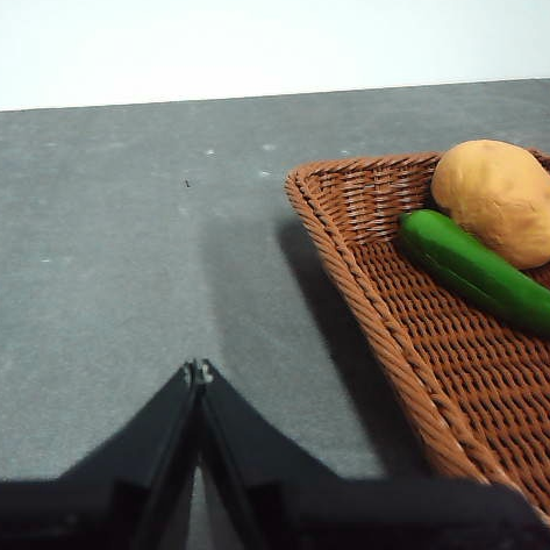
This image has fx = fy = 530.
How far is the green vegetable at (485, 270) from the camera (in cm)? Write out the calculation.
Real size ~ 3.0 cm
Edges: (466, 298), (497, 254)
Apparent size = sqrt((497 - 466)**2 + (298 - 254)**2) = 54 px
Distance from the camera = focal length * real size / apparent size = 530 * 3.0 / 54 = 29.4 cm
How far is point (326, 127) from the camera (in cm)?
62.7
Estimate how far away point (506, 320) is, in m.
0.30
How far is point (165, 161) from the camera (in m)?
0.56
